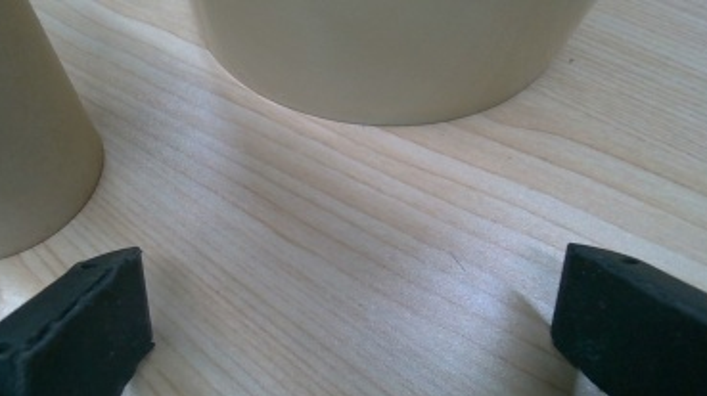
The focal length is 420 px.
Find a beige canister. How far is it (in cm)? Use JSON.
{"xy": [361, 62], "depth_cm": 10.5}
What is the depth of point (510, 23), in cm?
9.9
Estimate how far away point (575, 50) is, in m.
0.137
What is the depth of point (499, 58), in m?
0.108
